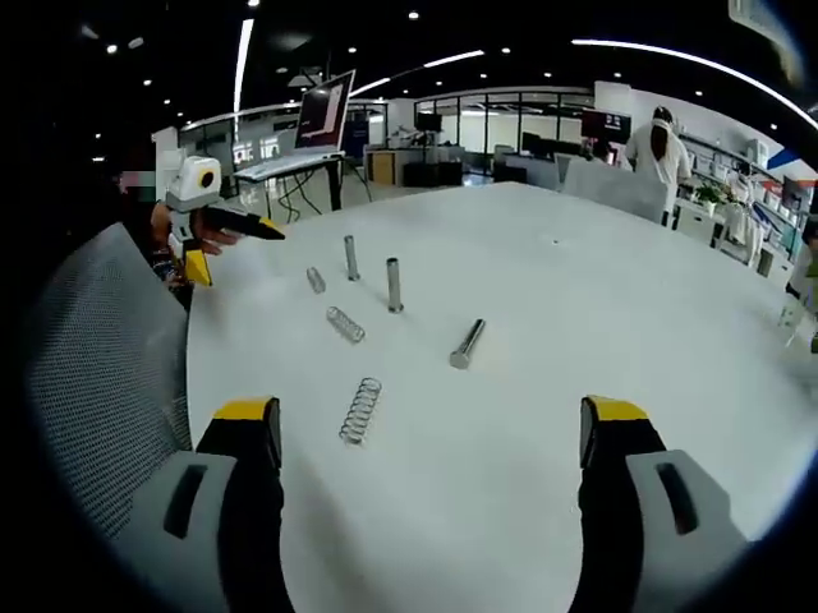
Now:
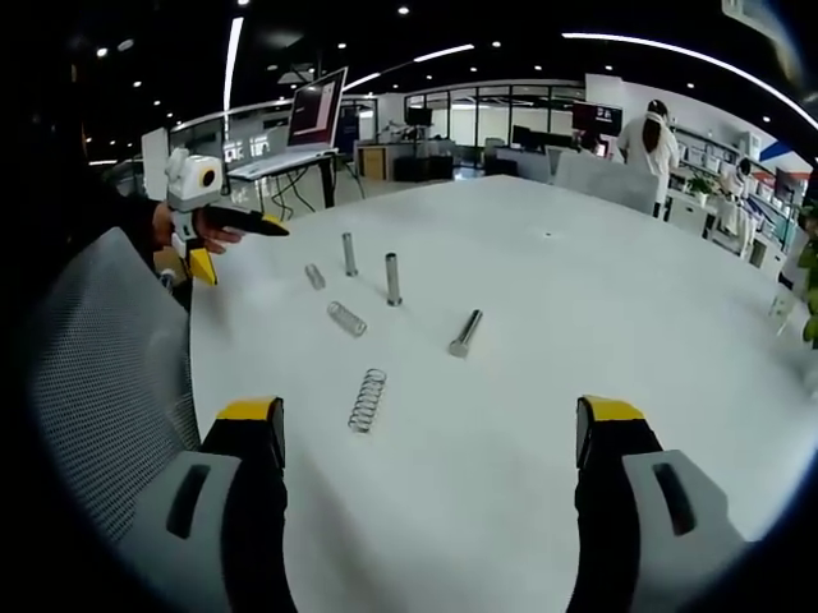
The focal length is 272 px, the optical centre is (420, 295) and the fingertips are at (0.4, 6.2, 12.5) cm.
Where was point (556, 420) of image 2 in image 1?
[560, 428]
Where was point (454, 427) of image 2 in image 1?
[452, 440]
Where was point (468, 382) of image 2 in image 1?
[469, 392]
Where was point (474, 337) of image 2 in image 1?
[476, 347]
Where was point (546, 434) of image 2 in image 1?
[548, 445]
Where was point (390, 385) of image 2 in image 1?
[385, 394]
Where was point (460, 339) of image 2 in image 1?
[462, 349]
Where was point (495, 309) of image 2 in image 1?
[499, 317]
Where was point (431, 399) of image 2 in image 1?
[428, 410]
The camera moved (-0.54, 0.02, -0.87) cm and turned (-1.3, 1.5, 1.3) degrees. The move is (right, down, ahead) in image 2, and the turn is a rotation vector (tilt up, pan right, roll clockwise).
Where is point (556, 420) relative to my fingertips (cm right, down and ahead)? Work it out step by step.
Same point in image 1: (560, 428)
Lens distortion: too large to triangulate
Estimated depth ~ 17.8 cm
Right of the camera ~ 10.7 cm
Down from the camera ~ 9.9 cm
From the fingertips = (right, down, depth) - fingertips = (10.7, 9.9, 17.8) - (0.4, 6.2, 12.5) = (10.3, 3.7, 5.3) cm
Would closing now pinch that exact spot? no
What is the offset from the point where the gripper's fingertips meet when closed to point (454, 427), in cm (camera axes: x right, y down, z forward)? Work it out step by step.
Same point in image 1: (452, 440)
Lens distortion: too large to triangulate
Estimated depth ~ 18.2 cm
Right of the camera ~ 2.5 cm
Down from the camera ~ 9.7 cm
From the fingertips = (right, down, depth) - fingertips = (2.5, 9.7, 18.2) - (0.4, 6.2, 12.5) = (2.1, 3.5, 5.7) cm
Would closing now pinch that exact spot? no
